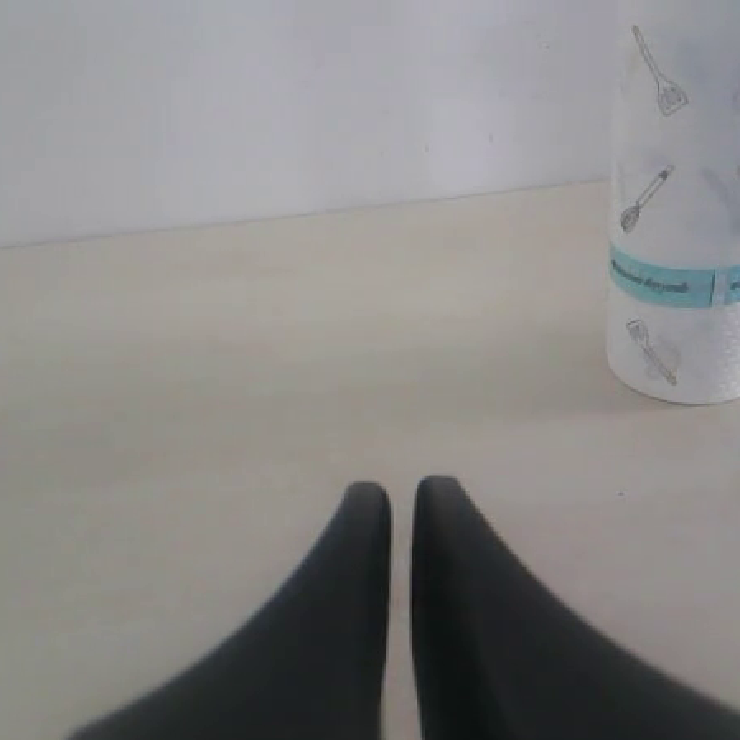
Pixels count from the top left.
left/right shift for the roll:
133 millimeters to the right
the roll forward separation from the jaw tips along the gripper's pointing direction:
265 millimeters
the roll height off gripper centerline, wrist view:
4 millimeters up
